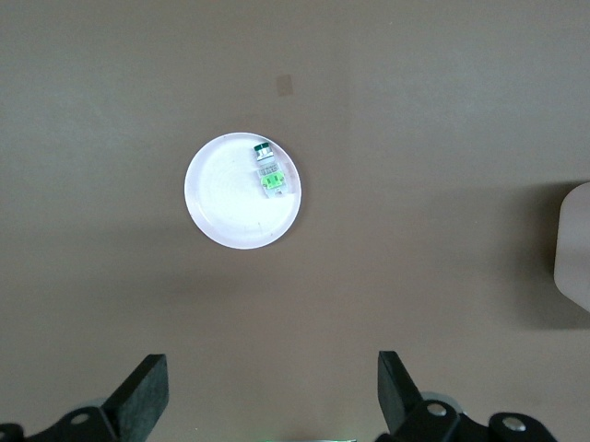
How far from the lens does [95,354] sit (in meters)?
0.646

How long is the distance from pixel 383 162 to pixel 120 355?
1.891 ft

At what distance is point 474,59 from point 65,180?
67.6 cm

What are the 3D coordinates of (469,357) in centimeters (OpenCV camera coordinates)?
(30.6, 23.7, 63.2)

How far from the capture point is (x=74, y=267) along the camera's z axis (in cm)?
61.4

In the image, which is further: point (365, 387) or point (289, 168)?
point (365, 387)

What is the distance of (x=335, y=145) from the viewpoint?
0.566 m

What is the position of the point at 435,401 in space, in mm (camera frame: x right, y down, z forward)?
(42, 54, 109)

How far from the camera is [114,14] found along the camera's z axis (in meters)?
0.535

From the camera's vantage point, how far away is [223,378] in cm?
64.9

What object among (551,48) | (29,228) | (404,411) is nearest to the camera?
(404,411)

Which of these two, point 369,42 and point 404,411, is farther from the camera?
point 369,42

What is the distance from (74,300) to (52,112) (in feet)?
1.047

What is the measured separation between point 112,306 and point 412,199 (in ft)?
1.795

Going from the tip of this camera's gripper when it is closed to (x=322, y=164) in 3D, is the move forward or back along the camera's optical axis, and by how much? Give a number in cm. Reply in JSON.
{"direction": "forward", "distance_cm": 40.7}

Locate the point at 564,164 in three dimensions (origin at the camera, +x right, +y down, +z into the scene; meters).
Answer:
(0.425, -0.097, 0.564)

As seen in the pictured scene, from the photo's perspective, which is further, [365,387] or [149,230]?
[365,387]

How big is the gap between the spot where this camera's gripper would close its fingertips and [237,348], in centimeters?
50.9

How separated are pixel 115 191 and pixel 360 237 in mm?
413

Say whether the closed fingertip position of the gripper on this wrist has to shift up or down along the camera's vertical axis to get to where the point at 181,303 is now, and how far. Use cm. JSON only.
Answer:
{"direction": "down", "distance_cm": 7.5}

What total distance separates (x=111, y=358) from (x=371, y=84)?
2.145ft

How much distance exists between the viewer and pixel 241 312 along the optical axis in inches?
24.55

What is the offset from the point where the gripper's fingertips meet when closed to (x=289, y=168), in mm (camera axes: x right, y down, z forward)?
(-2, -152, 402)

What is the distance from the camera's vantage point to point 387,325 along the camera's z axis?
24.53 inches

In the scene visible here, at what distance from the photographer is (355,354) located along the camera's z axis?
0.635m

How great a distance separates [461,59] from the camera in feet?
1.762

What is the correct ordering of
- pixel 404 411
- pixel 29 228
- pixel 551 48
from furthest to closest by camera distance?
pixel 29 228, pixel 551 48, pixel 404 411
